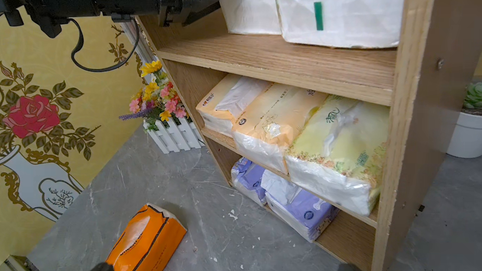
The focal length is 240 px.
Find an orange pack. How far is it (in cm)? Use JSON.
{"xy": [154, 233], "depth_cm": 44.0}
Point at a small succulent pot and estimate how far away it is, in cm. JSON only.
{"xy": [479, 130], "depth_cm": 37.0}
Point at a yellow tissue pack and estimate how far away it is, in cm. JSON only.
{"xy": [335, 155], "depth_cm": 23.9}
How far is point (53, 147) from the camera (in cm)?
71.4
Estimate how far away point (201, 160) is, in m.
0.636
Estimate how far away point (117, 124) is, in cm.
87.4
